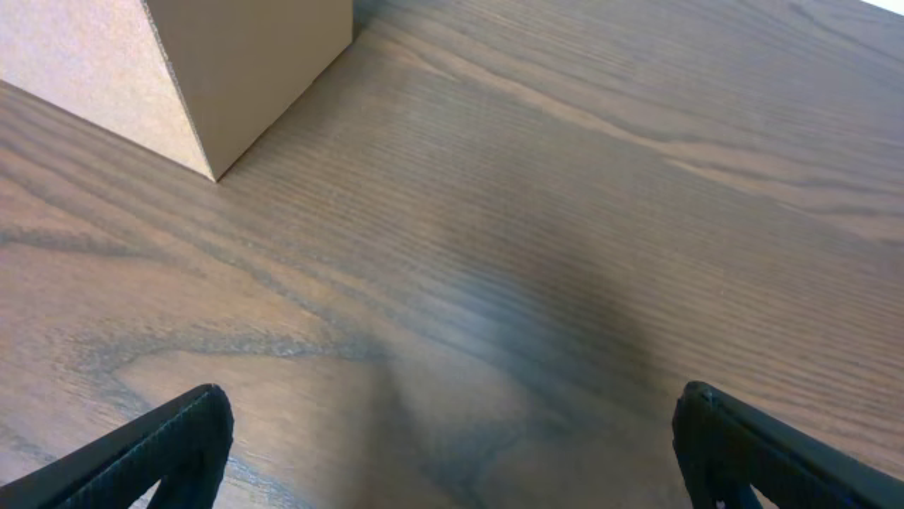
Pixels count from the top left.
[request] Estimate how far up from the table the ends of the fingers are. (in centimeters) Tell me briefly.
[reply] The tool tip's height over the table is 9.4 cm.
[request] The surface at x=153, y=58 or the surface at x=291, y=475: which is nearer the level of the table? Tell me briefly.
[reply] The one that's lower is the surface at x=291, y=475.
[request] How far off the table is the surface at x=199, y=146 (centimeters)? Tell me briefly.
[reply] Measured up from the table, the surface at x=199, y=146 is at 2.4 cm.
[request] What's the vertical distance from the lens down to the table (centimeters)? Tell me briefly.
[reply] The lens's height over the table is 19.2 cm.
